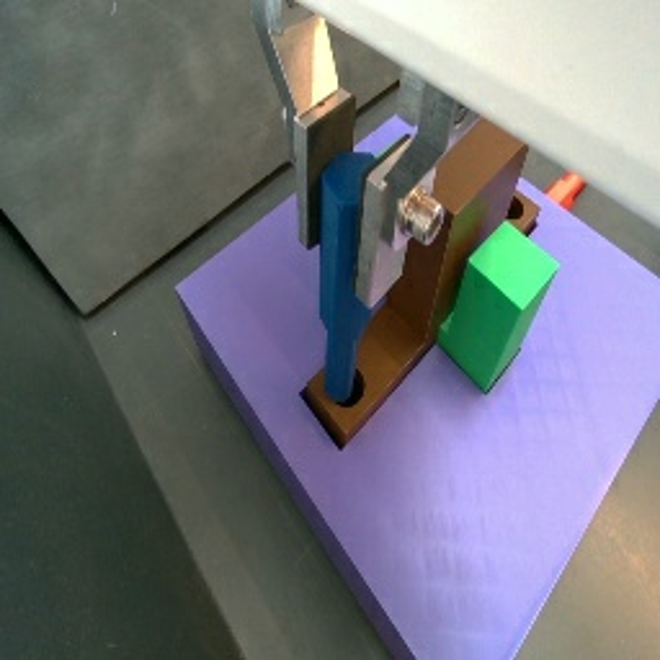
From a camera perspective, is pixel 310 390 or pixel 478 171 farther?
pixel 310 390

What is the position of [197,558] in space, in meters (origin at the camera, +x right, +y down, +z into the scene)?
(-0.073, 0.099, 0.236)

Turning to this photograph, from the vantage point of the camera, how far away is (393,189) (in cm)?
12.3

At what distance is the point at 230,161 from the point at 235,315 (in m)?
0.157

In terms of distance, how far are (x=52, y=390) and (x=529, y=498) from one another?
25.1 cm

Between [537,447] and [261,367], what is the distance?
0.148 metres

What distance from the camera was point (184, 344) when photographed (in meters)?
0.304

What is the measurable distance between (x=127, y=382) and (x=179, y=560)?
11.3 cm

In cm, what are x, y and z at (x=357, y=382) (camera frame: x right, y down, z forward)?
(1.9, 2.0, 22.0)

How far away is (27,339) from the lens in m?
0.230

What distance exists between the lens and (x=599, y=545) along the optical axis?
0.232 metres

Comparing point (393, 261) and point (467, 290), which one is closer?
point (393, 261)

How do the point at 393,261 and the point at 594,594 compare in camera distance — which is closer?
the point at 393,261

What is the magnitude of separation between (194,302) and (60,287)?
0.153 m

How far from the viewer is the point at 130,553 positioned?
0.190 m

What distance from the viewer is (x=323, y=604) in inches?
8.75

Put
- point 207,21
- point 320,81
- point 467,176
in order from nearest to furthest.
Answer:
1. point 320,81
2. point 467,176
3. point 207,21

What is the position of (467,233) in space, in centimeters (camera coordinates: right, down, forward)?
(6.7, -3.4, 18.5)

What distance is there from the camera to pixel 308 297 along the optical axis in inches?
9.84

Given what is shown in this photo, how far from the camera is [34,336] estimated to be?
0.239 m

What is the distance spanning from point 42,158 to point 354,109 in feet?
0.862

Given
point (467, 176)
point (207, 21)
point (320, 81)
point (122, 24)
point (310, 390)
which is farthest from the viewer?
point (207, 21)

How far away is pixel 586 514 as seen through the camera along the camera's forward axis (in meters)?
0.188
